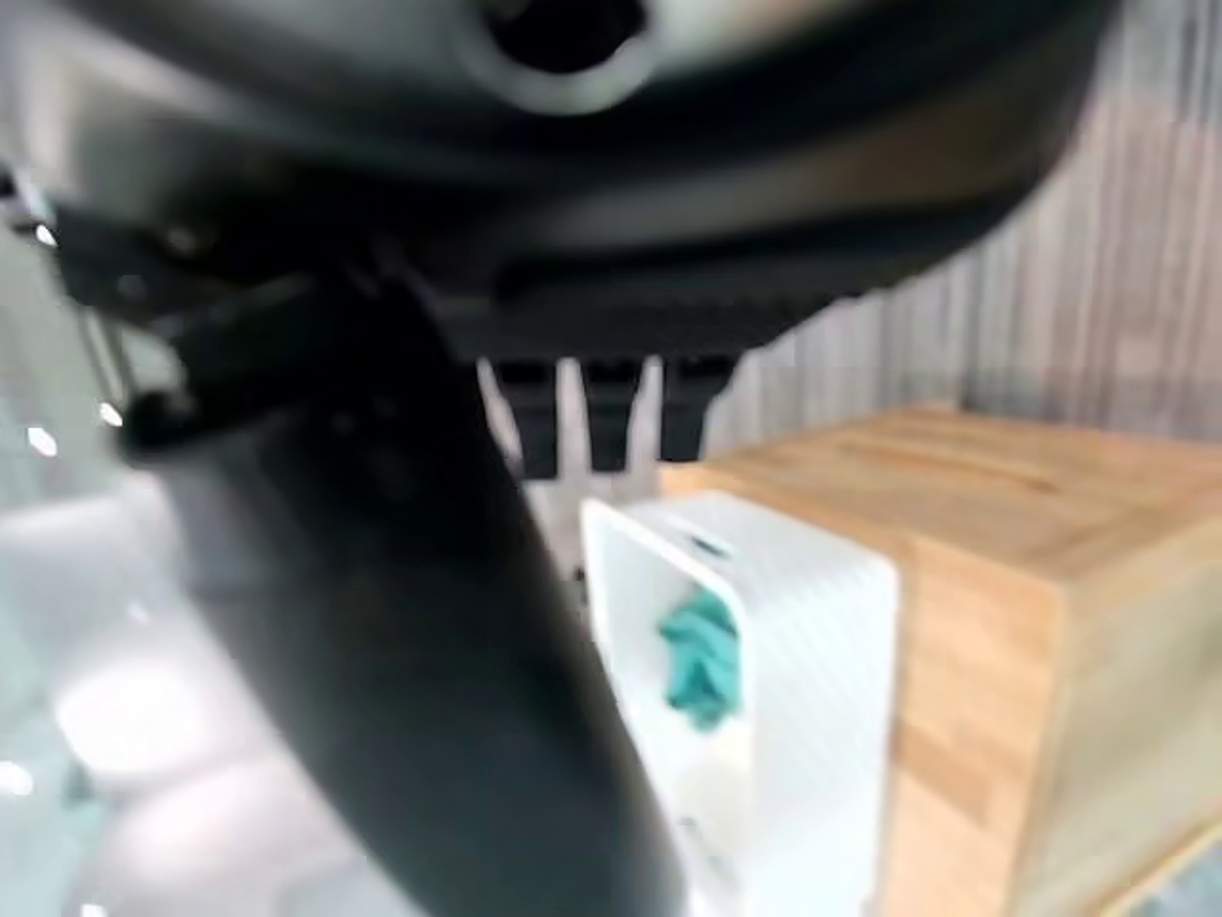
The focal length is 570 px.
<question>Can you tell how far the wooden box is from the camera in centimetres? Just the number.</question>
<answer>36.8</answer>
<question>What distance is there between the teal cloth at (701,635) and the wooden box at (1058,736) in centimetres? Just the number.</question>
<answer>27.2</answer>
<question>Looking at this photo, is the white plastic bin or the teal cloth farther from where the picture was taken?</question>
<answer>teal cloth</answer>
